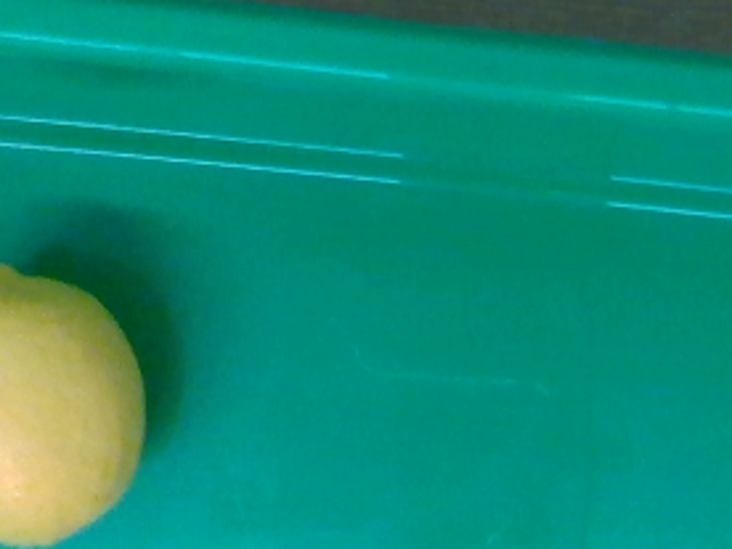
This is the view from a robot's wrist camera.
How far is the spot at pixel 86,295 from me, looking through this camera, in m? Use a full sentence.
Measured from the camera, the spot at pixel 86,295 is 0.396 m away.
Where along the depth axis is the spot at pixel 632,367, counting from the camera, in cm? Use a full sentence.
The distance between the lens and the spot at pixel 632,367 is 41.1 cm.
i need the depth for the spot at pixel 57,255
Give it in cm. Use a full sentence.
Relative to the camera, the spot at pixel 57,255 sits at a depth of 41.7 cm.
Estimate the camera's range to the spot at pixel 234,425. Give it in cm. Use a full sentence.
The spot at pixel 234,425 sits 41.8 cm from the camera.
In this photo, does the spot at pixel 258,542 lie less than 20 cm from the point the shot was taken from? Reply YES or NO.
NO
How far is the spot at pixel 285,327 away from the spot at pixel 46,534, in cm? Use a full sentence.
Measured point to point, the spot at pixel 285,327 and the spot at pixel 46,534 are 7.6 cm apart.
